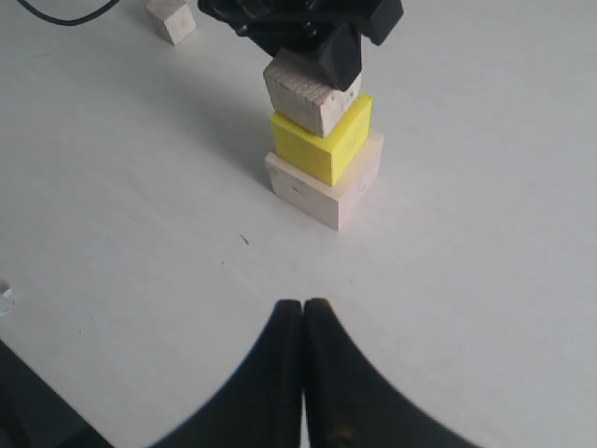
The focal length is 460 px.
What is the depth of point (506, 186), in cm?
47.6
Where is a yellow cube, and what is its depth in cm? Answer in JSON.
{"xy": [324, 158], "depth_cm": 36.7}
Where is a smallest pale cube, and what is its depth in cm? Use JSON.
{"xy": [171, 16], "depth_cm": 56.1}
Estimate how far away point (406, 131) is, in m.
0.514
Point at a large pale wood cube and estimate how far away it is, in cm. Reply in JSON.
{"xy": [301, 95], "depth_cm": 31.8}
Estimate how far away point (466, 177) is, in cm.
48.4
